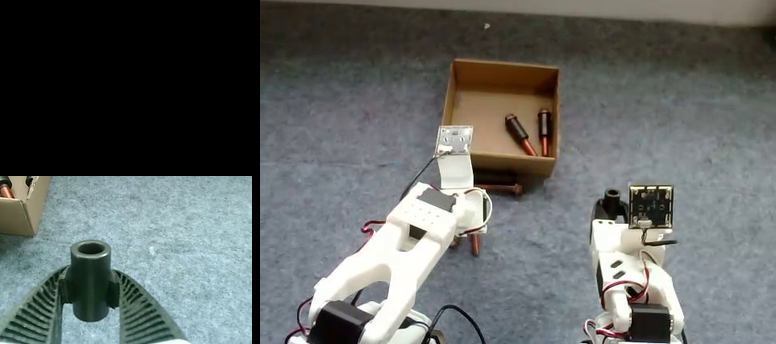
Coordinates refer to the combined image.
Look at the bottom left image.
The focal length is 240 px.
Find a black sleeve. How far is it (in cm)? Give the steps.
Position in the image: (90, 286)
Opposite edges: (88, 240), (88, 321)
Apparent size = 321 − 240 = 81 px
Actual size ≈ 3.8 cm
Depth = focal length × actual size ÷ apparent size = 240 × 3.8 ÷ 81 = 11.3 cm
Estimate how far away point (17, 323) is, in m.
0.08
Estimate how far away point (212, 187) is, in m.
0.27
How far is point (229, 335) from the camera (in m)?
0.18
